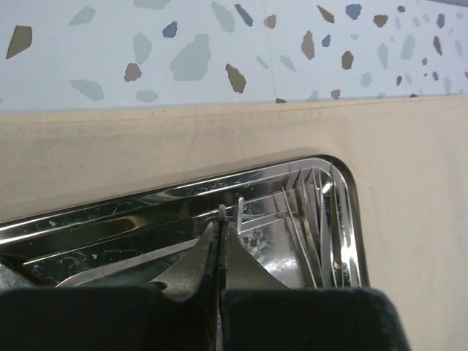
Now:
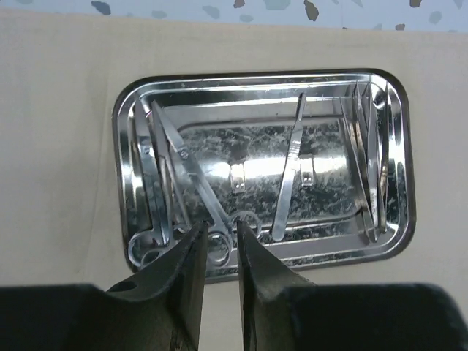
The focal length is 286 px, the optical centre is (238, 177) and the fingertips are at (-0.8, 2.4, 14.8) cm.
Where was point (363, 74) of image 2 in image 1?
[305, 160]
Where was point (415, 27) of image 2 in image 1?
[350, 92]
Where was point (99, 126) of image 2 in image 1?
out of view
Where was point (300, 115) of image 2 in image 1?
[239, 226]
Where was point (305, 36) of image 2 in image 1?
[231, 119]
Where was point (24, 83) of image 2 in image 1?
out of view
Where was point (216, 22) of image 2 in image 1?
[97, 107]
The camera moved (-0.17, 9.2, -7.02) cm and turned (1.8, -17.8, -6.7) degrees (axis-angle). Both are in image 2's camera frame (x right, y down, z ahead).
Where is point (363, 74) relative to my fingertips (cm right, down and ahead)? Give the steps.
Same point in image 1: (305, 160)
Lens distortion: small
Without the rotation = (305, 160) rotated by (-1.8, 17.8, 6.7) degrees = (411, 182)
Parallax in y = 182 - 74 = 108 px
Pixels from centre = 182 - 177 = 5 px
Depth = (focal length * move down - pixels from centre * move ahead) / parallax = (286 * 9.2 - 5 * (-7.02)) / 108 = (2631.2 - (-35.1)) / 108 = 2666.3 / 108 = 24.7 cm
Right of the camera ~ 10.9 cm
Down from the camera ~ -9.1 cm
Offset = (right, down, depth) - fingertips = (10.9, -9.1, 24.7) - (-0.8, 2.4, 14.8) = (11.7, -11.5, 9.9) cm
If I closed now, would that point be between the fingertips? no
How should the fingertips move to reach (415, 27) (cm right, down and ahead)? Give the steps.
Same point in image 1: (350, 92)
Lens distortion: small
Without the rotation = (350, 92) rotated by (-1.8, 17.8, 6.7) degrees = (481, 107)
Parallax in y = 107 - 27 = 80 px
Pixels from centre = 107 - 177 = -70 px
Depth = (focal length * move down - pixels from centre * move ahead) / parallax = (286 * 9.2 - (-70) * (-7.02)) / 80 = (2631.2 - 491.4) / 80 = 2139.8 / 80 = 26.7 cm
Right of the camera ~ 16.7 cm
Down from the camera ~ -14.2 cm
Offset = (right, down, depth) - fingertips = (16.7, -14.2, 26.7) - (-0.8, 2.4, 14.8) = (17.5, -16.6, 11.9) cm
If I closed now, would that point be between the fingertips? no
